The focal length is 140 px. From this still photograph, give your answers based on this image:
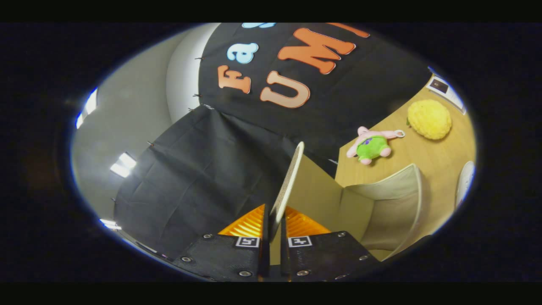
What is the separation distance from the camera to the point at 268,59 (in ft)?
1.735

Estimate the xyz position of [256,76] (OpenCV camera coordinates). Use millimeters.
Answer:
(-100, -517, 642)

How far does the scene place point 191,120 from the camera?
83.6 cm

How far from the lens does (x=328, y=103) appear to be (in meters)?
0.653

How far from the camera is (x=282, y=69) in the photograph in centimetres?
56.5

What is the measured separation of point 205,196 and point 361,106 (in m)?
1.030

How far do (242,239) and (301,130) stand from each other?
2.943 ft

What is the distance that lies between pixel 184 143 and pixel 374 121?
1.169 meters

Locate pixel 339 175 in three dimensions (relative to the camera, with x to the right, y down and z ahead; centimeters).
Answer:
(31.7, 9.9, 62.7)

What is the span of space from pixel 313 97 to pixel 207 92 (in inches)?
29.74

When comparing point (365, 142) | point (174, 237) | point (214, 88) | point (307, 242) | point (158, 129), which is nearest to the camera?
point (307, 242)

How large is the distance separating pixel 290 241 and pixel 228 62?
3.007 feet

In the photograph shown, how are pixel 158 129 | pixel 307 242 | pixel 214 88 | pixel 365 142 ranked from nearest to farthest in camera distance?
pixel 307 242, pixel 365 142, pixel 214 88, pixel 158 129

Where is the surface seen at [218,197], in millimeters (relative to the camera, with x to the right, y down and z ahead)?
(-324, 259, 728)

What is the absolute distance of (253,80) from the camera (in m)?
0.669

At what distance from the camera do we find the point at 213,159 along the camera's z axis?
0.798m

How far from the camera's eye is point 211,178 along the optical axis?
0.752 metres

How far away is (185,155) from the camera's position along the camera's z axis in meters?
0.742

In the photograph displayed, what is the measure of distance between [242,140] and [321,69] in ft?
2.266

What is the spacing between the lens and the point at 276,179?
0.893 m

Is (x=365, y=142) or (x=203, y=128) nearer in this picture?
(x=365, y=142)

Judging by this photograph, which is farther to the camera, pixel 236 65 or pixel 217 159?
pixel 217 159

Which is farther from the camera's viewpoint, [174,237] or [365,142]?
[174,237]
